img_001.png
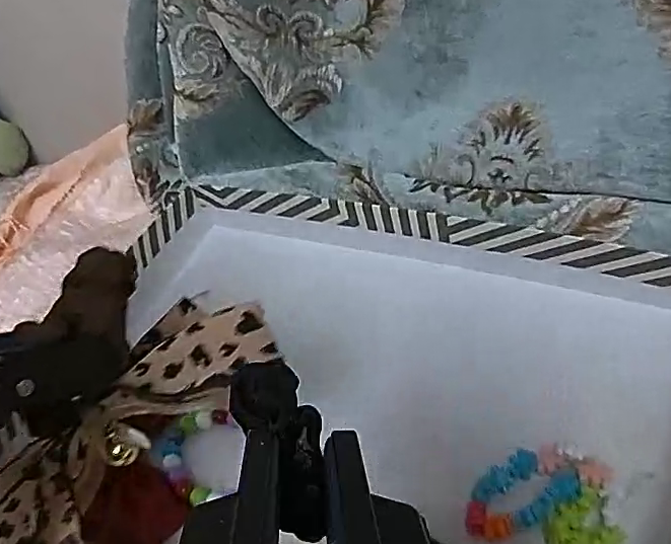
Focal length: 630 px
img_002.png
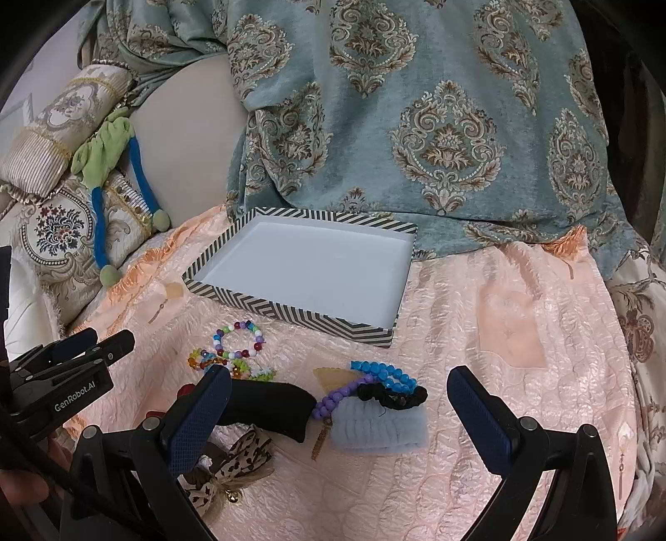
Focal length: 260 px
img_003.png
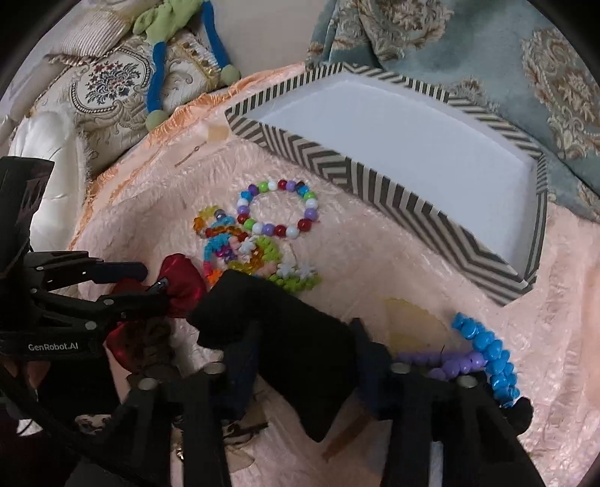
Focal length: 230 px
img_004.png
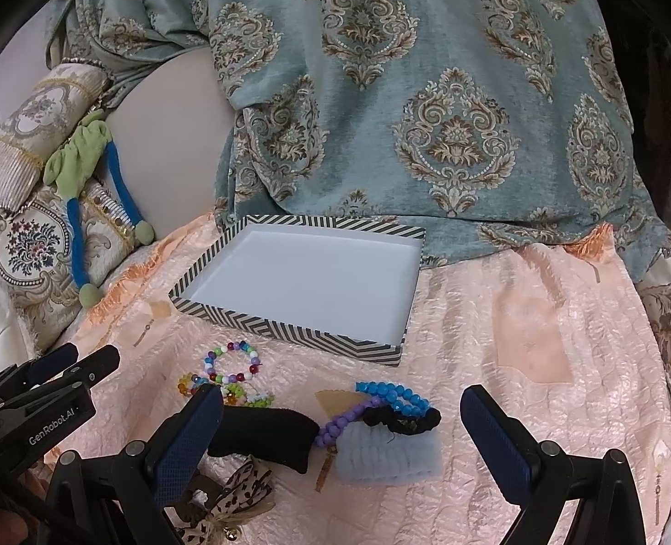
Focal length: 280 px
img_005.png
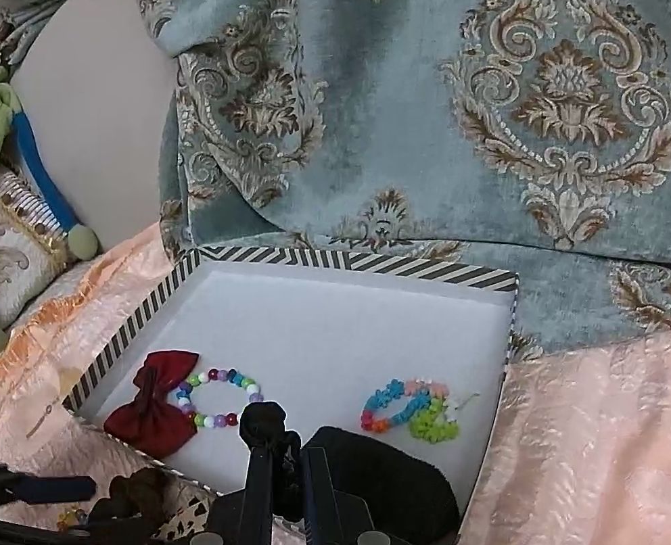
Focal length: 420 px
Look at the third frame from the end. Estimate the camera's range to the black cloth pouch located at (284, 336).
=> Approximately 109 mm
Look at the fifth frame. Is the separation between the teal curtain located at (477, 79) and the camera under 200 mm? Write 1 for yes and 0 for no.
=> 0
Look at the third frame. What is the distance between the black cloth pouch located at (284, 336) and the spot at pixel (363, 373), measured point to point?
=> Approximately 43 mm
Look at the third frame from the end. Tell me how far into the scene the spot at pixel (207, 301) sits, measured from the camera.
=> Approximately 127 mm
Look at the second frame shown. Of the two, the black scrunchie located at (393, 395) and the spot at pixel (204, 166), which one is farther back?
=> The spot at pixel (204, 166)
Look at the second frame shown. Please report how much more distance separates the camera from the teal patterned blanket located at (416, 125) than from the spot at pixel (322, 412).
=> Approximately 152 mm
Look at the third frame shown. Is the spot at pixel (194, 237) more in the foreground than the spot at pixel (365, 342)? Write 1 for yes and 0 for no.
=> 0
